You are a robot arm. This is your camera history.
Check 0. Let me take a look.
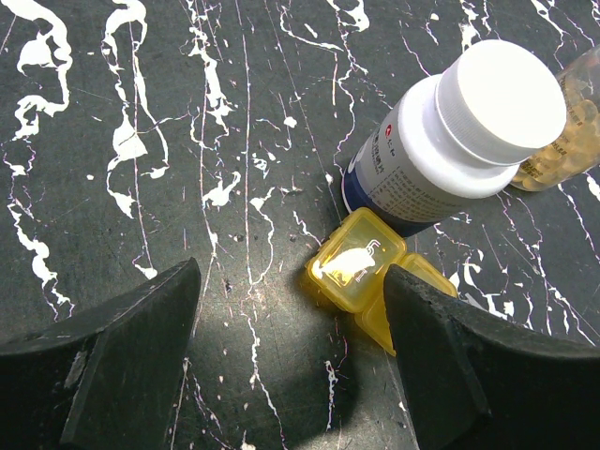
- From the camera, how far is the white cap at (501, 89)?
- 0.113 m
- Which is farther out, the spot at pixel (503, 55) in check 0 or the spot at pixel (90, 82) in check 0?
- The spot at pixel (90, 82) in check 0
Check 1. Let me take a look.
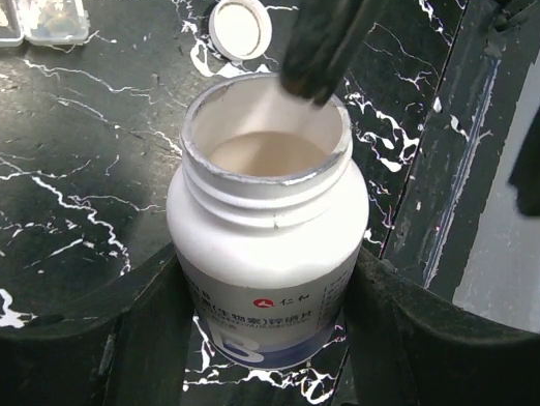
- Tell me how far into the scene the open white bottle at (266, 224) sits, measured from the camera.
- 0.082 m
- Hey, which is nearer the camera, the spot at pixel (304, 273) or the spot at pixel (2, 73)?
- The spot at pixel (304, 273)
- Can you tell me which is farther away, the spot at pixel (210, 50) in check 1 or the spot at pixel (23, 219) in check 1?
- The spot at pixel (210, 50) in check 1
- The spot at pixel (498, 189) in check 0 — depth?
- 0.131 m
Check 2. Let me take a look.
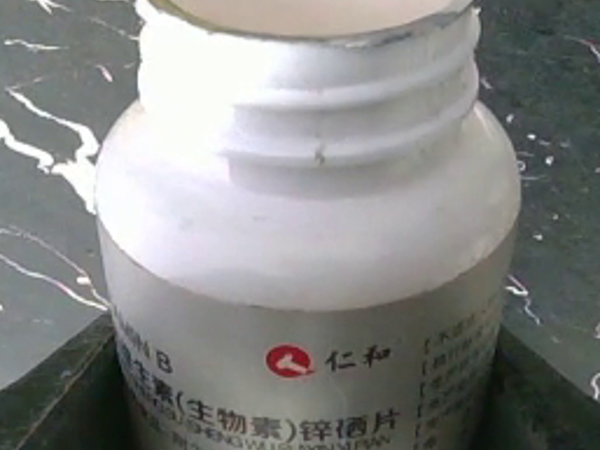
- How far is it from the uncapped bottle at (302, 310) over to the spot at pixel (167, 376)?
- 0.022 m
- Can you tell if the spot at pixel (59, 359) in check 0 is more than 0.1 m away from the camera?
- No
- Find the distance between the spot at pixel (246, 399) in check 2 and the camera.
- 0.102 m
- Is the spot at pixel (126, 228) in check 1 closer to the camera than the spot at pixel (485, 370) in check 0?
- No
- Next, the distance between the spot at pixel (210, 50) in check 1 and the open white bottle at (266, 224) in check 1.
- 0.205 m
